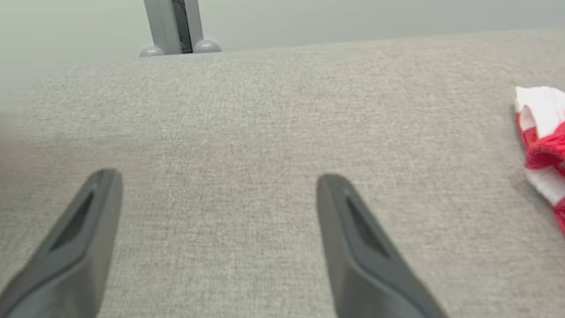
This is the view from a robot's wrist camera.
What is the distance between the camera and pixel 452,45? Give it in m. Just the number.
0.364

quick q: pixel 60,61 farther from cam than pixel 442,150?
Yes

Checking: how far is pixel 349,89 from my camera right now? Give it in m. Just the number.
0.306

What distance separates pixel 452,45 from pixel 60,61? Give it in m. Just the number.
0.539

Range to pixel 361,131? Give it in m. Just the number.
0.266

What's the distance to pixel 505,121 from the camera position? Give it in m. Just the number.
0.269

Length of the straight line joining pixel 349,89 and pixel 524,108? Give it in m. Just the number.
0.094

What depth would a depth sensor at the camera report for pixel 524,108? Give it in m. Just the number.
0.255

